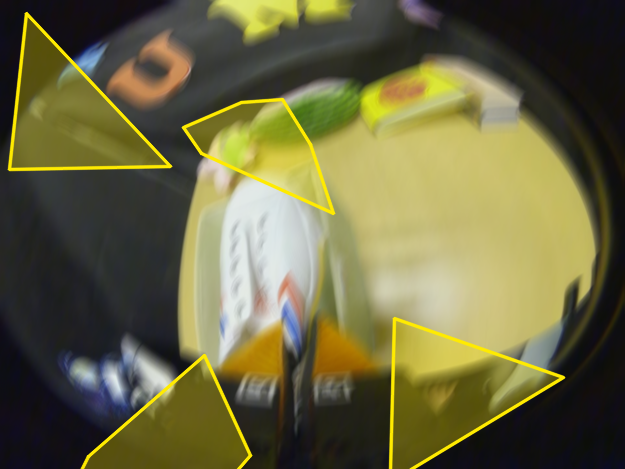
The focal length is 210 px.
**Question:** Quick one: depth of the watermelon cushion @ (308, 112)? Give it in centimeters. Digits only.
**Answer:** 37.5

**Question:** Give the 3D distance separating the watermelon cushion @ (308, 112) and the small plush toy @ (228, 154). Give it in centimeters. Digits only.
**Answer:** 22.6

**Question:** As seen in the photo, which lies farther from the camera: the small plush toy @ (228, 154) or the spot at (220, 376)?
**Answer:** small plush toy @ (228, 154)

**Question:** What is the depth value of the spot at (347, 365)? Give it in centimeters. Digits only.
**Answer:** 7.9

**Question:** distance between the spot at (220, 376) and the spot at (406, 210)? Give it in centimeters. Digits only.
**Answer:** 35.5

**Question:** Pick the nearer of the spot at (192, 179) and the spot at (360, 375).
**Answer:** spot at (360, 375)

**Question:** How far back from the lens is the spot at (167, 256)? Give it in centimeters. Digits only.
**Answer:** 80.5

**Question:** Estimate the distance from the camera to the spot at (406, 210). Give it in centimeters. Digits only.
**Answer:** 33.1

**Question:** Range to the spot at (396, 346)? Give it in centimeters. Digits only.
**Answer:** 25.0

